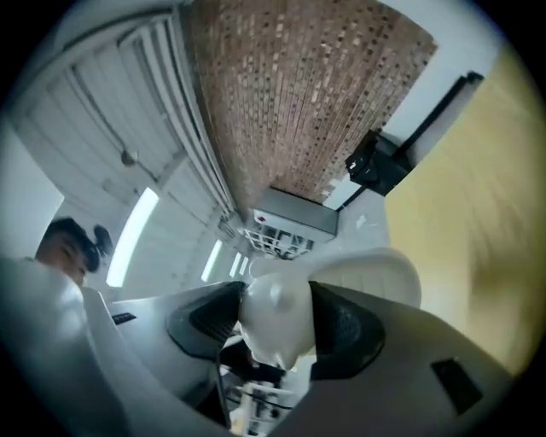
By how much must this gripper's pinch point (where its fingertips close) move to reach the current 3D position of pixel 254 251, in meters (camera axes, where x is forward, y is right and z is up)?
(6.149, -0.968, -1.518)

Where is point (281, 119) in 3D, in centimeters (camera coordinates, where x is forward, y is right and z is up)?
(124.5, 7.7, 113.0)

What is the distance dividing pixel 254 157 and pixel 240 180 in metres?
0.82

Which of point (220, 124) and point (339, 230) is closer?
point (220, 124)

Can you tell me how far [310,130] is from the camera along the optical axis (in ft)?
4.09

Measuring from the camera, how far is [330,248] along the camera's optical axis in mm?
2198

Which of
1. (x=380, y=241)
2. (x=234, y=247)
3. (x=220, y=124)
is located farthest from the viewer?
(x=234, y=247)

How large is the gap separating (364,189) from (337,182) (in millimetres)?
421

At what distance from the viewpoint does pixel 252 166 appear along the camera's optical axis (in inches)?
83.25

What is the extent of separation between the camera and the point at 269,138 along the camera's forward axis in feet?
5.01

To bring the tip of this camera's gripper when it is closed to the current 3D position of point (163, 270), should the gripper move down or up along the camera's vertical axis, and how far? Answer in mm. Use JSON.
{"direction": "down", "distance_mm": 1047}

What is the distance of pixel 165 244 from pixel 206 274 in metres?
2.28

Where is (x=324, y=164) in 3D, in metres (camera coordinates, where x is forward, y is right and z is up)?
(1.597, 0.679, 0.749)

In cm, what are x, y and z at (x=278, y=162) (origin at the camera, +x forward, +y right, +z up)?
(185.8, 6.4, 86.8)

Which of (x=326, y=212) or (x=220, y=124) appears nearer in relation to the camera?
(x=220, y=124)

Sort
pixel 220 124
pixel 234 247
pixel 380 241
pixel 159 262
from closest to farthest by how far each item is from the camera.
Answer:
pixel 380 241 < pixel 220 124 < pixel 159 262 < pixel 234 247

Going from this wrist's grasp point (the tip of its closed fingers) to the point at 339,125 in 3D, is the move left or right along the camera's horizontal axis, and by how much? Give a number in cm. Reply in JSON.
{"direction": "right", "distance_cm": 67.5}

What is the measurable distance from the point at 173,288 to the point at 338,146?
4.40m

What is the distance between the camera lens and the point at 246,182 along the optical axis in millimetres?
2582

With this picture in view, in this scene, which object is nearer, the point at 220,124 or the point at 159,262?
the point at 220,124

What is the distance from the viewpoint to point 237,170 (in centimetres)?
232.4

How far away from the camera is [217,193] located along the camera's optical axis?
2.81 m

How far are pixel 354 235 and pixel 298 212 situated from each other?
39.90 inches

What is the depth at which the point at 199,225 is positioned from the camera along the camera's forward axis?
9.866ft

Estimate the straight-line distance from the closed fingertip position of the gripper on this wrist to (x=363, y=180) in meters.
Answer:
1.39

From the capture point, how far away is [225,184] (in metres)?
2.87

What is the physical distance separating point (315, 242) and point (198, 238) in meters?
3.06
